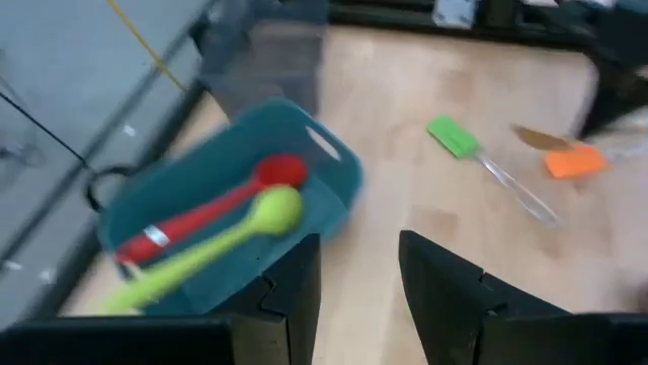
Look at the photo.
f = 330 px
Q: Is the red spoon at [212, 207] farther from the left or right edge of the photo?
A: Right
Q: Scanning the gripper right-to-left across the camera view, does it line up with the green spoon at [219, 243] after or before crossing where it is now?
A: After
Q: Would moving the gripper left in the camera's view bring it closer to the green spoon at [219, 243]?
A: Yes
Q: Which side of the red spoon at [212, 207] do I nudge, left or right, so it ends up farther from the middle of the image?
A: Right
